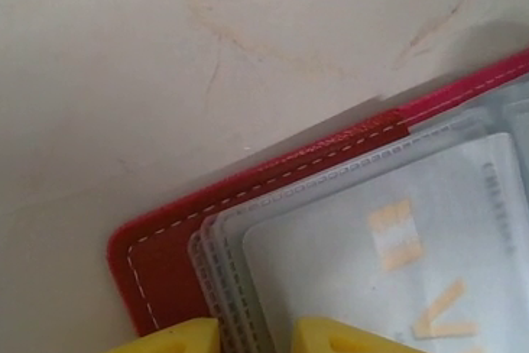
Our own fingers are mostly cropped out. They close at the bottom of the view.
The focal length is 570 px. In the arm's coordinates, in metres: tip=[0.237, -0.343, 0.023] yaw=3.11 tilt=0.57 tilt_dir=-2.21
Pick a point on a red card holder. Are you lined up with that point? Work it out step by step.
Red card holder: at (149, 251)
Where the gripper would land: (252, 340)
Error right in the image ~ -0.016 m
Error up in the image ~ 0.015 m
Image right, in the arm's axes = (cos(yaw), sin(yaw)) = (cos(3.11), sin(3.11)) = (-1.000, 0.032)
Image up, in the arm's axes = (-sin(yaw), cos(yaw)) = (-0.032, -1.000)
Move = error right * image right + error up * image up = -0.016 * (-1.000, 0.032) + 0.015 * (-0.032, -1.000) = (0.016, -0.016) m
Goal = tip + move = (0.237, -0.343) + (0.016, -0.016) = (0.253, -0.359) m
Distance to move = sqrt(0.016**2 + (-0.016)**2) = 0.023 m
Lined up (within 0.02 m)? 0.023 >= 0.02, so no
